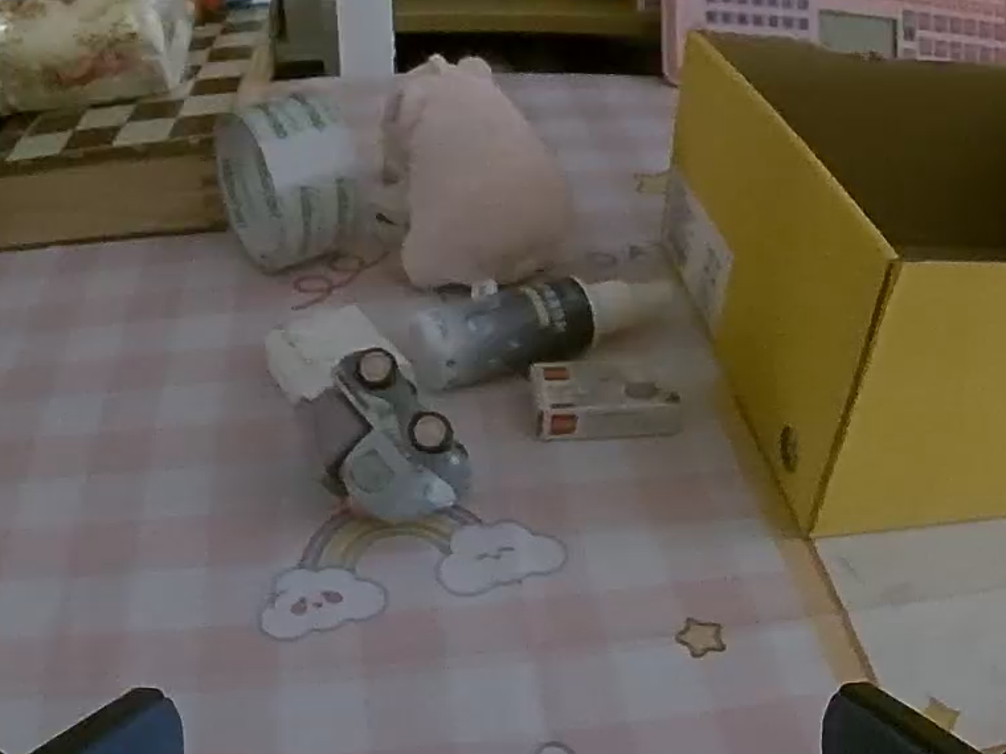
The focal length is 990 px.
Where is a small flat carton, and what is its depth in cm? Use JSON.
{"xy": [605, 401], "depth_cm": 38.2}
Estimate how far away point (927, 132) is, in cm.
47.0
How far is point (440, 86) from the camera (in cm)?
42.5
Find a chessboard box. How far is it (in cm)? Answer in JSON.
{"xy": [118, 164], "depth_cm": 47.1}
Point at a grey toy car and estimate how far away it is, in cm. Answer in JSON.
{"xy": [389, 437], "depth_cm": 32.5}
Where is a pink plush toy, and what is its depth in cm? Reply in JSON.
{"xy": [477, 171], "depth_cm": 42.7}
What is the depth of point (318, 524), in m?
0.35
